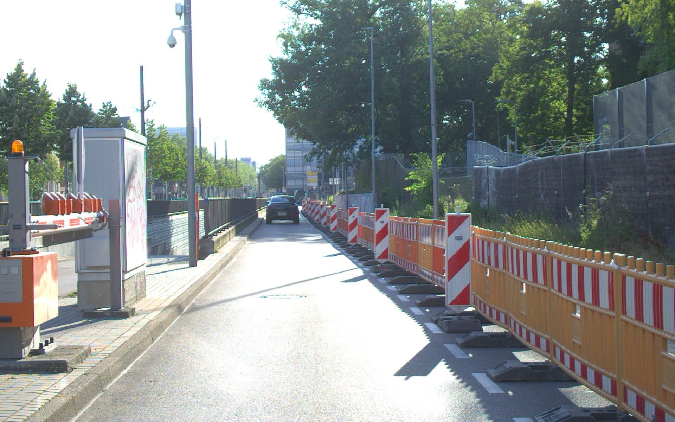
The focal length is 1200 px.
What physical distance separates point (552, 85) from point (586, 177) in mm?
43618

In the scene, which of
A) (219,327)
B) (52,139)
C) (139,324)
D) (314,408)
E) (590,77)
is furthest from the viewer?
(590,77)

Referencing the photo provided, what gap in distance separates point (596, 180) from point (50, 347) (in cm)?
1676

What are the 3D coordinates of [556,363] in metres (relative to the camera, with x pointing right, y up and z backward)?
(1.84, -1.29, -10.00)

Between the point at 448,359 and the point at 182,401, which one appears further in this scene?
the point at 448,359

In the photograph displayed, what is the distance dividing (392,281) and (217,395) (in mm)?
12560

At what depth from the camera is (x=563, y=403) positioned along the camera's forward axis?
29.6ft

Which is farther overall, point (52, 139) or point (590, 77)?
point (590, 77)

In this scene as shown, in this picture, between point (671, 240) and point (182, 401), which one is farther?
point (671, 240)

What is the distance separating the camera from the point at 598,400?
9.02 metres

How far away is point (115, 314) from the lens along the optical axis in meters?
13.4

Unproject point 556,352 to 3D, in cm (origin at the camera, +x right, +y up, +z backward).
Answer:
(185, -121, -1008)

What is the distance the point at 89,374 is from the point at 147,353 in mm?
1667

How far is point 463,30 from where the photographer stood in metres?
79.8

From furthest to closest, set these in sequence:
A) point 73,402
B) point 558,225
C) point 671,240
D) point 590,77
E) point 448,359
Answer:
point 590,77 → point 558,225 → point 671,240 → point 448,359 → point 73,402

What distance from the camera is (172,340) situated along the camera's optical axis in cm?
1284

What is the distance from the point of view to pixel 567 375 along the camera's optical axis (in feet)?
31.6

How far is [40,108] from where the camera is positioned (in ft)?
132

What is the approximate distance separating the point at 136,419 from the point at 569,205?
21.6 metres

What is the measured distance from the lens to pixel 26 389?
8.65 meters

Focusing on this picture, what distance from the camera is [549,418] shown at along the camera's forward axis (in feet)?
27.6

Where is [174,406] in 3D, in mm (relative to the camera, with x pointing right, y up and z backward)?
(-1181, -1455, -8828)

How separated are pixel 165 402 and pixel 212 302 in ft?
26.8
